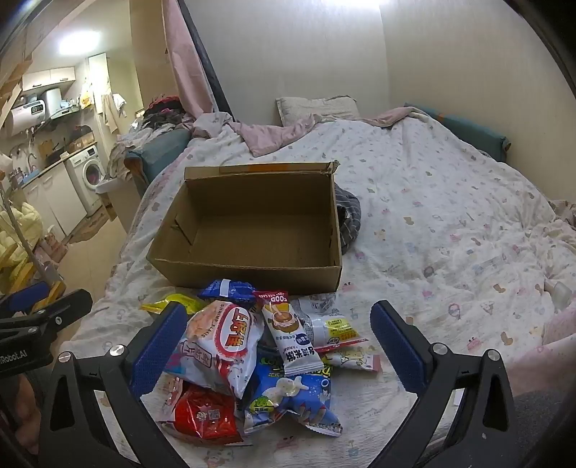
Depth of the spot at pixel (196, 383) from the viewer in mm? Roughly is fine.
159mm or so.
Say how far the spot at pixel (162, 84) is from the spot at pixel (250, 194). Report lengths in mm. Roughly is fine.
approx 1500mm
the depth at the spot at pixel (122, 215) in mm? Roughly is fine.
The spot at pixel (122, 215) sits about 906mm away.
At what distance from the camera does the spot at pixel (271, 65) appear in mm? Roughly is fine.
I'd estimate 1320mm.
